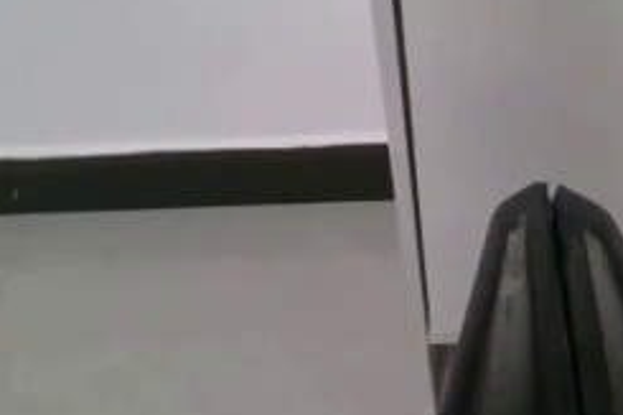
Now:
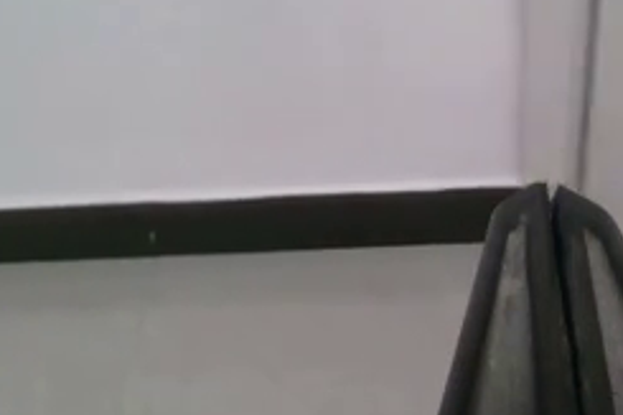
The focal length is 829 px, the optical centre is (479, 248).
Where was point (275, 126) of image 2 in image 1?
[130, 76]
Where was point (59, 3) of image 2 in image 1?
out of view
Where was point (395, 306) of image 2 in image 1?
[275, 275]
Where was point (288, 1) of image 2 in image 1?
out of view
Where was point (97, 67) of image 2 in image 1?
out of view
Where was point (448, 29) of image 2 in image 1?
out of view
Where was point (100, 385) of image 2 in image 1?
out of view
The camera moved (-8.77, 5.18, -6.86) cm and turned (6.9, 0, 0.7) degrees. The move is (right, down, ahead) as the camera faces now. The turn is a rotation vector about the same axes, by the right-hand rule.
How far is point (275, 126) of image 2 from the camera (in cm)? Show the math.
Same point in image 1: (130, 76)
Lens distortion: small
Corrected for the turn = (130, 76) rotated by (-6.9, 0, -0.7) degrees = (135, 182)
Parallax in x = 135 - 275 = -140 px
Pixels from centre = 135 - 479 = -344 px
Depth = (focal length * move right - pixels from centre * move ahead) / parallax = (829 * (-8.77) - (-344) * (-6.86)) / (-140) = (-7270.33 - 2359.84) / (-140) = -9630.17 / (-140) = 68.8 cm
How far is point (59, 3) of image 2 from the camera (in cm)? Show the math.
Same point in image 1: out of view, so can't triangulate
Depth by eye ~ 60.0 cm
